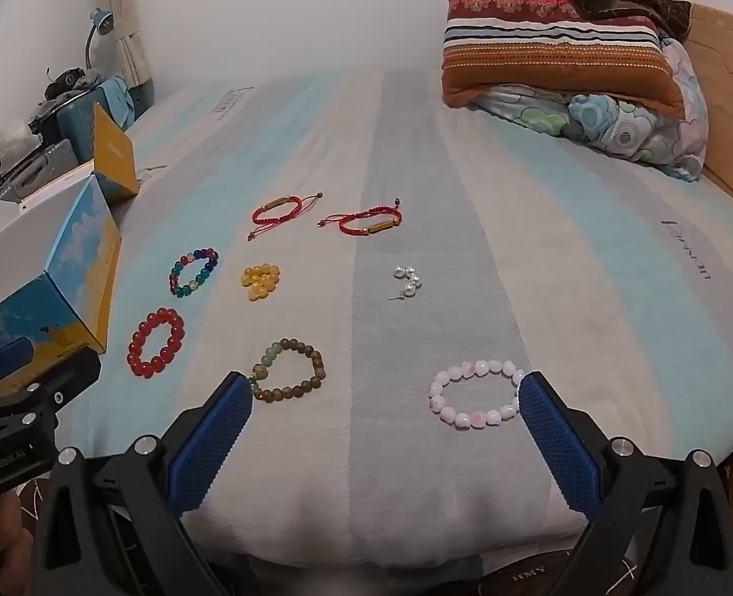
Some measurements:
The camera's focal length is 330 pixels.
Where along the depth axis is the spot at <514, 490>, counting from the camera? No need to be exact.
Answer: It's about 7 inches away.
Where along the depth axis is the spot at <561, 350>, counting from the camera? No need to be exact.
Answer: It's about 10 inches away.
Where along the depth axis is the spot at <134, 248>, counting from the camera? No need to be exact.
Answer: It's about 15 inches away.
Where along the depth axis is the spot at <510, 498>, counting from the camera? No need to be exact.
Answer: It's about 7 inches away.
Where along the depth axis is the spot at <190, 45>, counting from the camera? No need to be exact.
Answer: It's about 36 inches away.
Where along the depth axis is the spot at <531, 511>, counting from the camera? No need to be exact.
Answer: It's about 7 inches away.
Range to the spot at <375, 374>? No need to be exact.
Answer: Around 10 inches.
